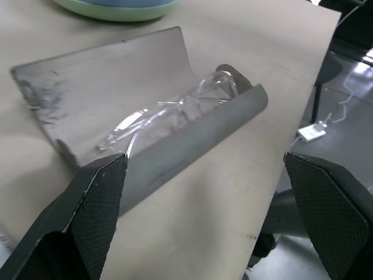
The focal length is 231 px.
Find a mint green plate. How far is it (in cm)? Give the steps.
Pixel: (117, 12)
Edges: (70, 10), (169, 10)
Span in pixels = 169 - 70 = 99 px
Physical span ≈ 12.1 cm
Distance from the camera = focal length * physical span / span in pixels = 231 * 12.1 / 99 = 28.2 cm
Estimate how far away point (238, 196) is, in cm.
15.6
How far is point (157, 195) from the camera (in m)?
0.14
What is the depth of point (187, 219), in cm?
13.9
